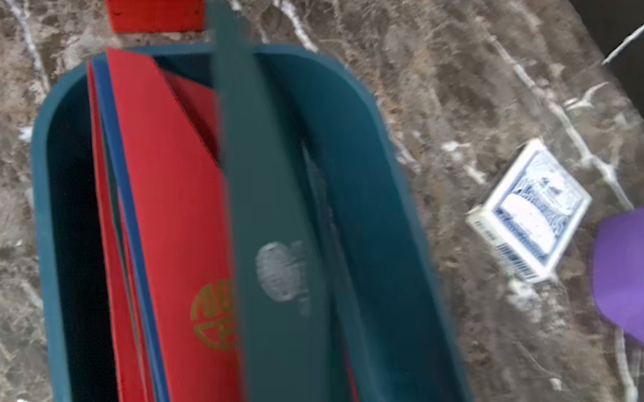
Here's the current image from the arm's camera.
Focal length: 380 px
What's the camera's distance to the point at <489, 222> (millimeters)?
278 mm
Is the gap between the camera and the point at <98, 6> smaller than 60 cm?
Yes
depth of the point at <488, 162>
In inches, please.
13 in
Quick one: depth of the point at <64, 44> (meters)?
0.25 m
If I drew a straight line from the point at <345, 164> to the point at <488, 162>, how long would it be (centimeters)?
15 cm
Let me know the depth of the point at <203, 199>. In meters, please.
0.16 m
